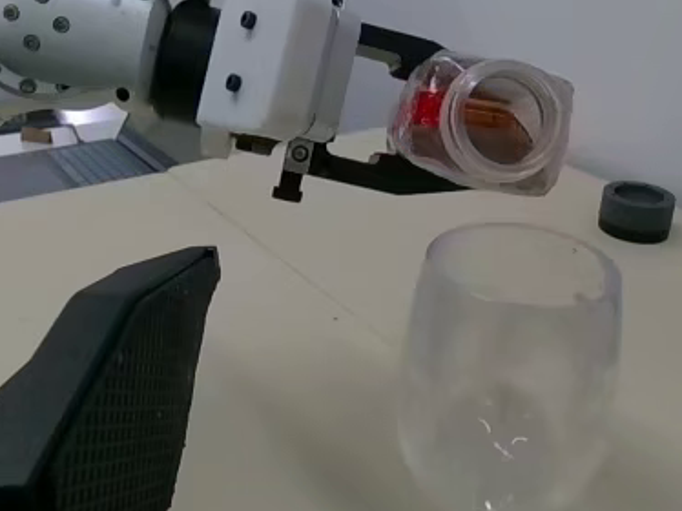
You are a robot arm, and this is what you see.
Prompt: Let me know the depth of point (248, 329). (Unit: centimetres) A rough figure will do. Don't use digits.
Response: Forty-nine centimetres

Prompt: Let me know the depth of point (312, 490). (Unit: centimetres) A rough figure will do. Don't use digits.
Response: Thirty-six centimetres

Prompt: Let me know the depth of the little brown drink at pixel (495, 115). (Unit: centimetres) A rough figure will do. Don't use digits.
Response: Twenty-two centimetres

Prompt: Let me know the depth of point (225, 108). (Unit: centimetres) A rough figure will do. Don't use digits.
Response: Twenty-five centimetres

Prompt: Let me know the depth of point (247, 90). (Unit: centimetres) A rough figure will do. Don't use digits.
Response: Twenty-four centimetres

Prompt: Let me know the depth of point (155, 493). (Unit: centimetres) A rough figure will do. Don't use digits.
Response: Eight centimetres

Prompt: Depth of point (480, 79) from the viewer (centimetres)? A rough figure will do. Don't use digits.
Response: Twenty-two centimetres

